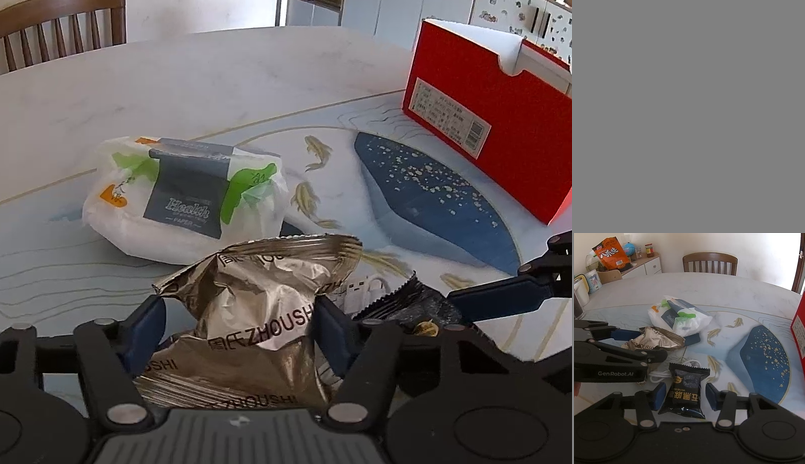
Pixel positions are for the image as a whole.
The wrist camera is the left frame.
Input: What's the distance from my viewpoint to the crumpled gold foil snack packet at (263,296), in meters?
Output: 0.139
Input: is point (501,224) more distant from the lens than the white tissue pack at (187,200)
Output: yes
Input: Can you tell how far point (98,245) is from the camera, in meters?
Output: 0.205
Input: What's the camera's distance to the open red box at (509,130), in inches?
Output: 11.3
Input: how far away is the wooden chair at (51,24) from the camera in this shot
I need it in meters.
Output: 0.775
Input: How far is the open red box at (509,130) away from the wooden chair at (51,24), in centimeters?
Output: 108.7
